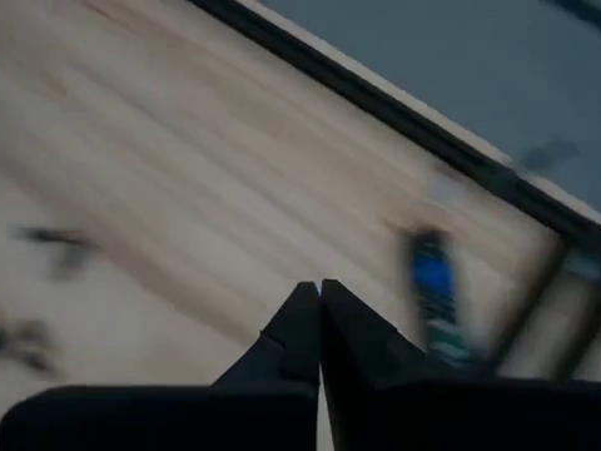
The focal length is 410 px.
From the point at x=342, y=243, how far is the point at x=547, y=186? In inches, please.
8
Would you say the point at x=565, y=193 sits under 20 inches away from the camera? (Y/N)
Y
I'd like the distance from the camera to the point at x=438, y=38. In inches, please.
17
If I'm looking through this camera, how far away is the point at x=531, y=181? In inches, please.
16
